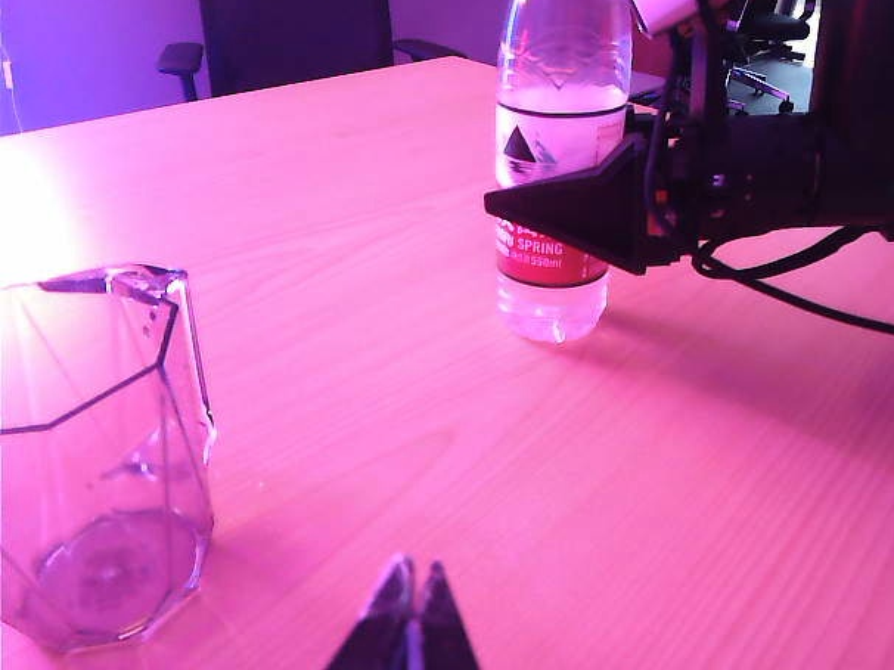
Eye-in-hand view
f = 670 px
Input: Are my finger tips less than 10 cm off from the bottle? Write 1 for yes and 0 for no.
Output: 0
